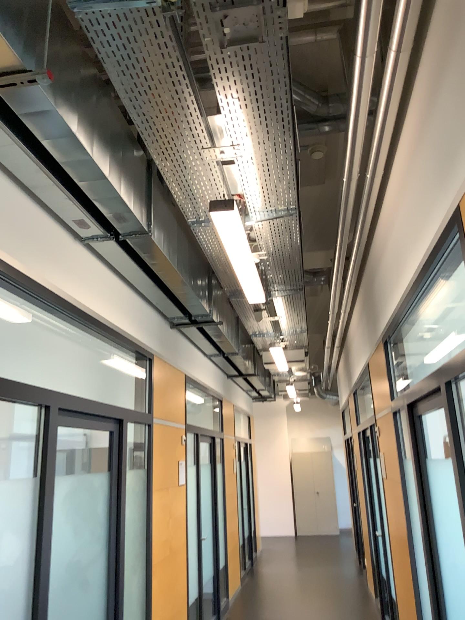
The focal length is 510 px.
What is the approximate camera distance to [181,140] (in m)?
2.46

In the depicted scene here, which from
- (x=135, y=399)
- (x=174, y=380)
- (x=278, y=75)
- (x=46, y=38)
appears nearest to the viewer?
(x=46, y=38)

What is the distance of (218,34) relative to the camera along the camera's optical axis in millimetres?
1876

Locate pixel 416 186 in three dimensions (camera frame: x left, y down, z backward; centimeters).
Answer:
(-84, -53, -233)

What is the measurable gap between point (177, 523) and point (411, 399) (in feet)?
8.19

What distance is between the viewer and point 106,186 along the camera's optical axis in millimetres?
2383

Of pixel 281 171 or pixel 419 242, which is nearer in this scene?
pixel 419 242

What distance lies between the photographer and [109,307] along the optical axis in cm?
327

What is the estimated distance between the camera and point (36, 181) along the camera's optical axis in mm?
2439

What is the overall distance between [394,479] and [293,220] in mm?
2160

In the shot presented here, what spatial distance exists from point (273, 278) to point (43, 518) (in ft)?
8.35

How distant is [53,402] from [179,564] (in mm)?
2502

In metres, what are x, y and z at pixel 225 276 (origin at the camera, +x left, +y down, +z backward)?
(0.05, -0.24, -4.46)

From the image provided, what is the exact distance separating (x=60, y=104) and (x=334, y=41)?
5.45ft

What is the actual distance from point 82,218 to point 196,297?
2204 mm

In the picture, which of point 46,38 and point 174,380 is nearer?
point 46,38

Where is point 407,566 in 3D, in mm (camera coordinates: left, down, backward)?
(-1296, 1946, -3803)

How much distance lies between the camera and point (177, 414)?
4.57m

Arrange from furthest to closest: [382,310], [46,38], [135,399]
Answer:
[135,399] → [382,310] → [46,38]

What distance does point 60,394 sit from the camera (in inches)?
100

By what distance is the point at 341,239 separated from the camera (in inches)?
174

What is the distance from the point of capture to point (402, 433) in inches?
152

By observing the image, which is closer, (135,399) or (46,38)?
(46,38)
